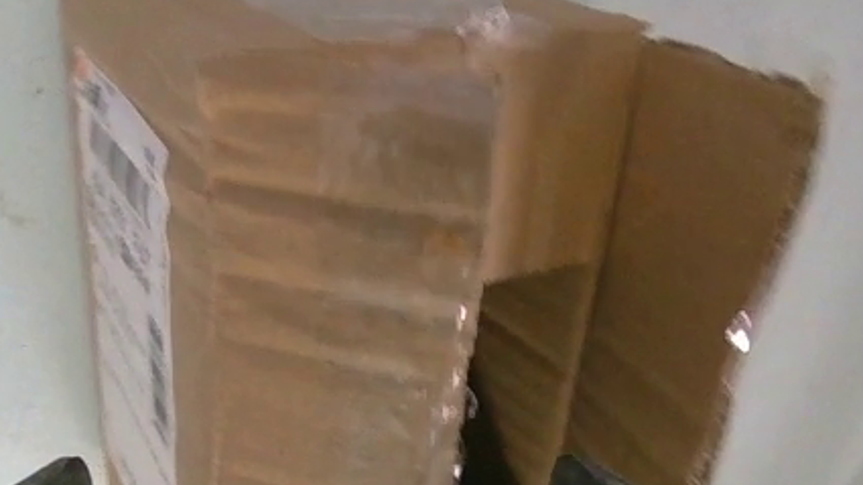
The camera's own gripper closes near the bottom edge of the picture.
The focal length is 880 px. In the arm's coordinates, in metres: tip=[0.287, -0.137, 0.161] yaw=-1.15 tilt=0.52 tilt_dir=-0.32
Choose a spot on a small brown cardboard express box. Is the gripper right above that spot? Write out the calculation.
Small brown cardboard express box: pixel (415, 173)
Spot straight below the gripper: (293, 430)
Gap right in the image ≈ 0.019 m
Gap up in the image ≈ 0.049 m
Image right, in the arm's axes = (cos(yaw), sin(yaw)) = (cos(-1.15), sin(-1.15)) = (0.408, -0.913)
Image up, in the arm's axes = (-sin(yaw), cos(yaw)) = (0.913, 0.408)
Move = gap right × image right + gap up × image up = 0.019 × (0.408, -0.913) + 0.049 × (0.913, 0.408) = (0.052, 0.003) m
New position = tip + move = (0.287, -0.137) + (0.052, 0.003) = (0.339, -0.134) m
Length of the move = √(0.052² + 0.003²) = 0.052 m
Lined up (within 0.02 m)? 0.052 ≥ 0.02, so no
